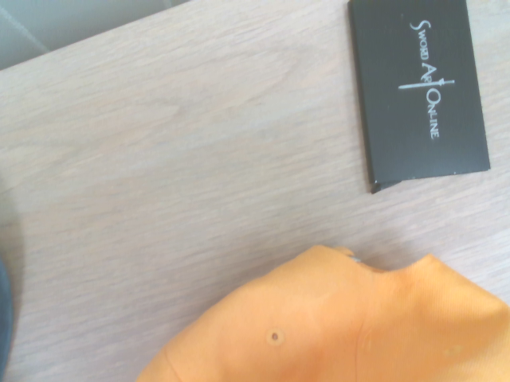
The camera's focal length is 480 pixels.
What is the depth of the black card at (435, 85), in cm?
23.8
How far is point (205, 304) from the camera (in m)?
0.24
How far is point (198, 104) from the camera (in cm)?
24.0
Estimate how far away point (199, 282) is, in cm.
23.6
